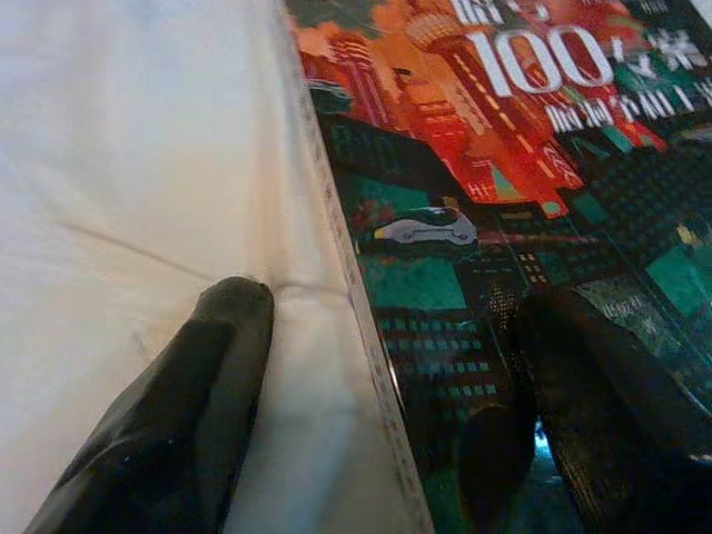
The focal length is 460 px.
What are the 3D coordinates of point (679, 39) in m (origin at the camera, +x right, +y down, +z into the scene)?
(0.106, -0.076, 0.148)

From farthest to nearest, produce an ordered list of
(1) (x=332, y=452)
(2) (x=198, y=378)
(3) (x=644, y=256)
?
(3) (x=644, y=256) > (1) (x=332, y=452) > (2) (x=198, y=378)

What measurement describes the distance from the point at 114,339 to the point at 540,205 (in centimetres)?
10.3

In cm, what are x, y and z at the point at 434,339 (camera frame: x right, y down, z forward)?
(1.6, 1.5, 9.4)

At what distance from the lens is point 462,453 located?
0.084 m

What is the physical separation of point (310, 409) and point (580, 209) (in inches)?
3.26

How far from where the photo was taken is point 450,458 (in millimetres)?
84

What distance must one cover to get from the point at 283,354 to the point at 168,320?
0.085ft

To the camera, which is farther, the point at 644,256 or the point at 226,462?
the point at 644,256

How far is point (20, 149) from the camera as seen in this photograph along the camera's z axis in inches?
4.20

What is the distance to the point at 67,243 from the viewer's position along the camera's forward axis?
10.1 centimetres

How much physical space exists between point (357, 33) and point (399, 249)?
68mm

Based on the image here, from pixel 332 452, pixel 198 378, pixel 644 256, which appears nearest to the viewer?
pixel 198 378

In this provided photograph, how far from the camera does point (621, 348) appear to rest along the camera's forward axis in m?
0.069

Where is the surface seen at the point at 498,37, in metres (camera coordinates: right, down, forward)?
(0.043, -0.070, 0.136)

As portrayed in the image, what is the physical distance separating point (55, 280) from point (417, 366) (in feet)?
0.260

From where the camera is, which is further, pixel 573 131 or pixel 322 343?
pixel 573 131

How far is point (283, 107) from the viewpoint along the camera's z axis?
0.120m

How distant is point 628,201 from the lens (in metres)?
0.118

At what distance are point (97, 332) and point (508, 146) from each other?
10.8cm

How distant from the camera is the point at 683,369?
100 millimetres

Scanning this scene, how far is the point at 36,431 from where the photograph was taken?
0.275ft

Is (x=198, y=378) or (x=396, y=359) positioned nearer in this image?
(x=198, y=378)
